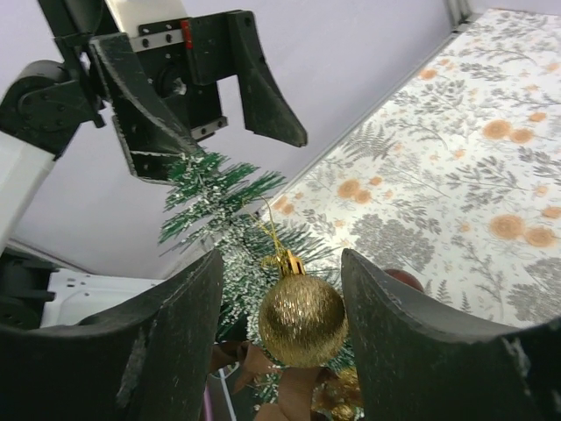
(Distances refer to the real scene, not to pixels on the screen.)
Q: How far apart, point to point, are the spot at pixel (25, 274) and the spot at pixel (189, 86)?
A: About 12.4 inches.
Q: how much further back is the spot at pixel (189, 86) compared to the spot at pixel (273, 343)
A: About 6.2 inches.
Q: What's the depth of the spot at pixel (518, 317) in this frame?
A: About 16.0 inches.
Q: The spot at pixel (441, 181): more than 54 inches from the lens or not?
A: No.
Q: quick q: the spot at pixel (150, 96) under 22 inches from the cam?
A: Yes.
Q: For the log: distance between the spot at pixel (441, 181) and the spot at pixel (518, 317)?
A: About 9.3 inches.
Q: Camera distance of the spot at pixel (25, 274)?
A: About 16.0 inches.
